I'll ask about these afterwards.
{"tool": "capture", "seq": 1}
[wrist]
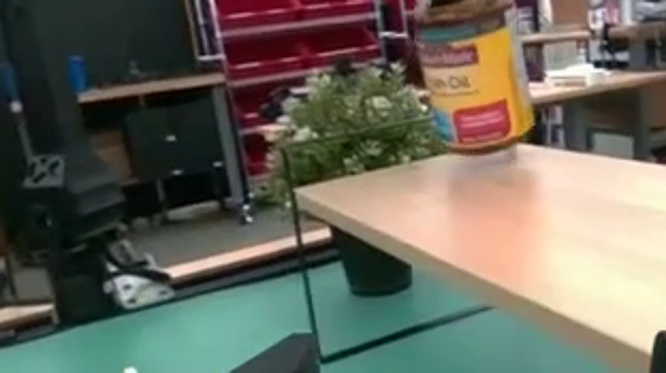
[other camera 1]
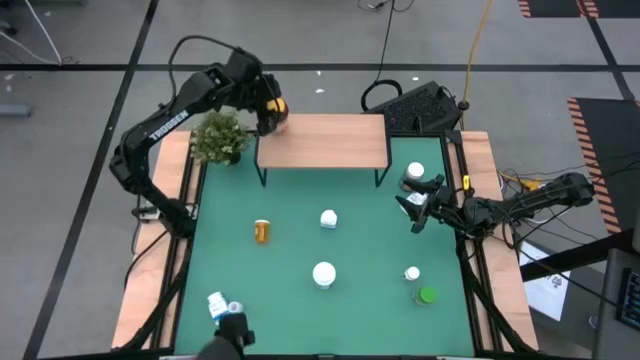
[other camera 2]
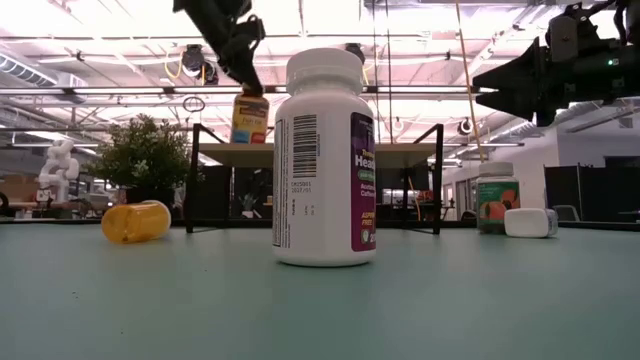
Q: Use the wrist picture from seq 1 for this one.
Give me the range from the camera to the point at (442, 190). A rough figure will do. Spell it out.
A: Forty-five centimetres.
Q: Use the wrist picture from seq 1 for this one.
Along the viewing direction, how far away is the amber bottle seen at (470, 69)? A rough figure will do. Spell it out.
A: Forty-six centimetres.
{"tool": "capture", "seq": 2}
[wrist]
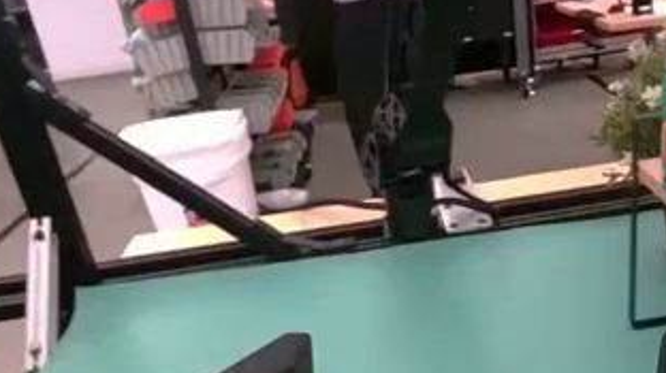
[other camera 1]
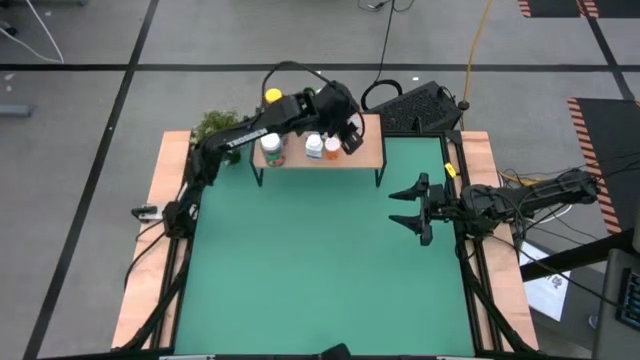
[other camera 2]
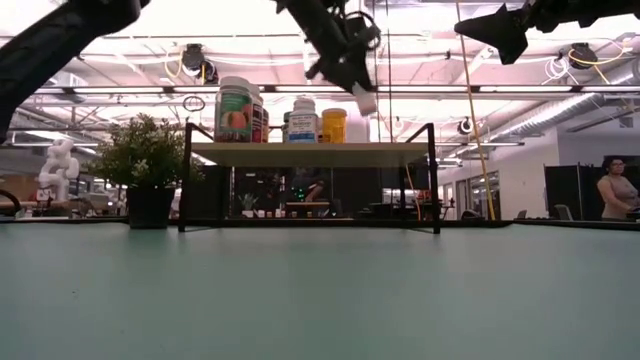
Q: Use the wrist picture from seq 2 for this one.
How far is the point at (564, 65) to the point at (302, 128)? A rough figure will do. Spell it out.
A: One hundred seventy centimetres.
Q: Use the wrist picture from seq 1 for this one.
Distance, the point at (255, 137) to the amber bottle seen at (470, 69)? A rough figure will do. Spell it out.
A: Four hundred eleven centimetres.
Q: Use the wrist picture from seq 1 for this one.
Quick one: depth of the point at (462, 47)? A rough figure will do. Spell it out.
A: Forty-six centimetres.
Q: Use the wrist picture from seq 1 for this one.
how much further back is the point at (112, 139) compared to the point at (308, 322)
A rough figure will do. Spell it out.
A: Three hundred eighty-one centimetres.
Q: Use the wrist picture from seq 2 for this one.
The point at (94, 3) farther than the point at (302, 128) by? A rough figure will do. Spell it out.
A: One hundred forty-six centimetres.
